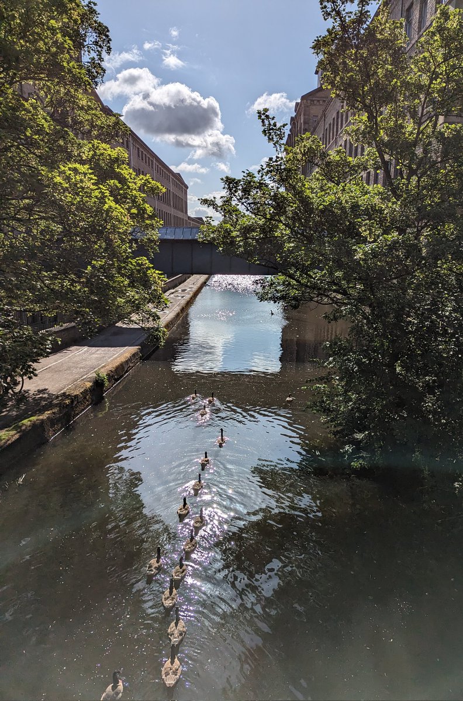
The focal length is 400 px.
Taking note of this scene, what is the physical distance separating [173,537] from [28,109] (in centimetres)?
954

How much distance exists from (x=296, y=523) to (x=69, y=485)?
5129 millimetres

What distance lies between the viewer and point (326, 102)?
195 feet

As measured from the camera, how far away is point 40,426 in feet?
35.6

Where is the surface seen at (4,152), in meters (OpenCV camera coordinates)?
(-4.97, -4.36, 8.85)

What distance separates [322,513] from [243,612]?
2937 millimetres

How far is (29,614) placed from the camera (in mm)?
5840

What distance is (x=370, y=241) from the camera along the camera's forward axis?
27.7 feet

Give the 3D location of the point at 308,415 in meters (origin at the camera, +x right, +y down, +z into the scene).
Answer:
(2.55, 2.15, 13.30)

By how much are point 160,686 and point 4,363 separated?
22.9 feet

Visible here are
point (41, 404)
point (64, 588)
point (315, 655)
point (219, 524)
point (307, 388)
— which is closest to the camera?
point (315, 655)

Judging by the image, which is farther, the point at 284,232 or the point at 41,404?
the point at 41,404

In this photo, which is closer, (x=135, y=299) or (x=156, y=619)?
(x=156, y=619)

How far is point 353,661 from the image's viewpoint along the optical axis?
5188 millimetres

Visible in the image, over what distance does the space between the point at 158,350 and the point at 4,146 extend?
567 inches

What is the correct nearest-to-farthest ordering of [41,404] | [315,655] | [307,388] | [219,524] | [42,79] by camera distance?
[315,655], [219,524], [42,79], [41,404], [307,388]

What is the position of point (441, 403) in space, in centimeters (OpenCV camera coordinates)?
(382, 97, 733)

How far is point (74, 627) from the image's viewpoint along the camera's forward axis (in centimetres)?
560

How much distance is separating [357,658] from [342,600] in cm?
91

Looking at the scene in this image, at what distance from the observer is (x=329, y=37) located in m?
8.81

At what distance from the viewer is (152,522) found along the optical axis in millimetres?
7922

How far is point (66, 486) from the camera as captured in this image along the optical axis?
9156 mm

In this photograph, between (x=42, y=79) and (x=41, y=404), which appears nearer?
(x=42, y=79)
